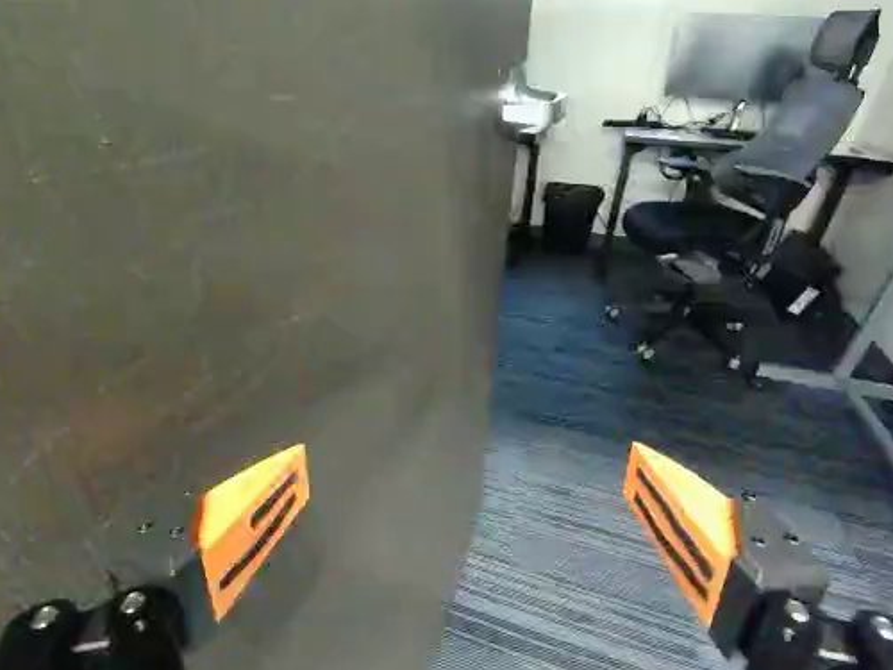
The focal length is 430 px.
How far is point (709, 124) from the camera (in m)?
2.389
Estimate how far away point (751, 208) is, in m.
1.679
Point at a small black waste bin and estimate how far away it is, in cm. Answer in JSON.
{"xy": [570, 202], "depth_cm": 264.1}
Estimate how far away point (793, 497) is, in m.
1.265
